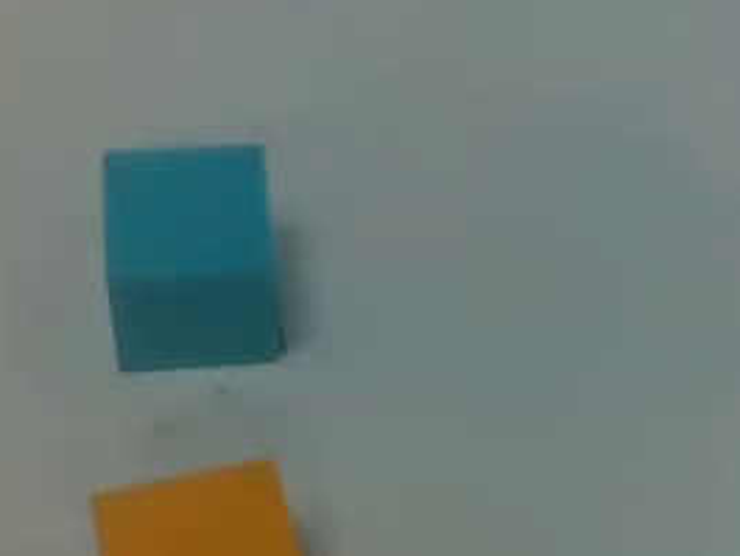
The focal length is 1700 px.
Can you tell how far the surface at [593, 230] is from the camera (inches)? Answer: I'd say 18.9in.
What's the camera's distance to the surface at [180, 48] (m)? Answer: Roughly 0.520m from the viewpoint.
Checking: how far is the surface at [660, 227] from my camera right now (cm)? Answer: Roughly 48.2cm from the viewpoint.
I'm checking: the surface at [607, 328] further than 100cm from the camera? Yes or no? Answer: no
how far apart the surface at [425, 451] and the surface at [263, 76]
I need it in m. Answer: They're about 0.141m apart.
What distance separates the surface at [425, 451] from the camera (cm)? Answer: 43.0cm.
